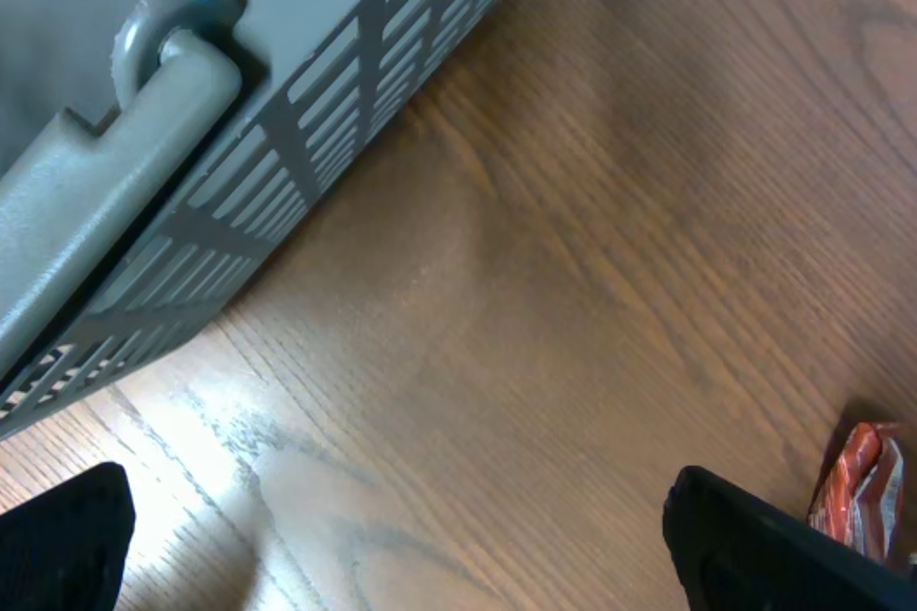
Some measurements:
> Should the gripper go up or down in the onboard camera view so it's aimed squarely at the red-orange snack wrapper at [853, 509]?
down
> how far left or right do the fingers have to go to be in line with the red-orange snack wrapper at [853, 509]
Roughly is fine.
right: 11 inches
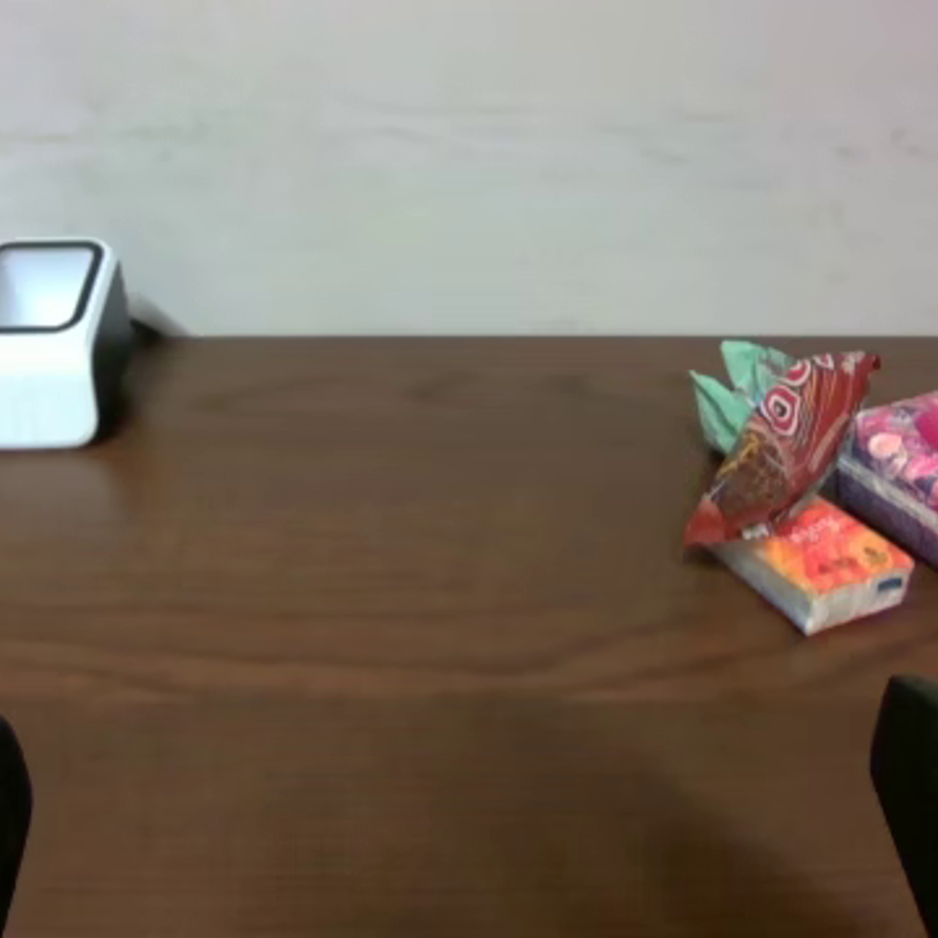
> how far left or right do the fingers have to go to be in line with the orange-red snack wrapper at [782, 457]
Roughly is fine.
right: 6 inches
